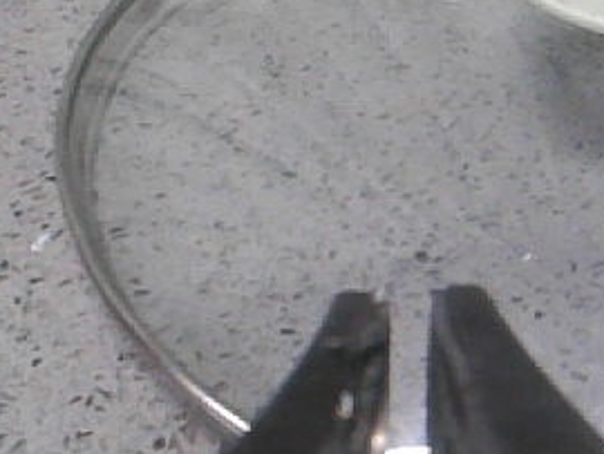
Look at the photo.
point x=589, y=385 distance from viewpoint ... 6.8 in
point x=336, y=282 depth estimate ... 7.6 in
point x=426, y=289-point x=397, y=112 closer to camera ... Point x=426, y=289
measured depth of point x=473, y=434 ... 3.3 in
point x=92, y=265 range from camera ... 7.8 in
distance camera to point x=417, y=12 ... 10.4 in
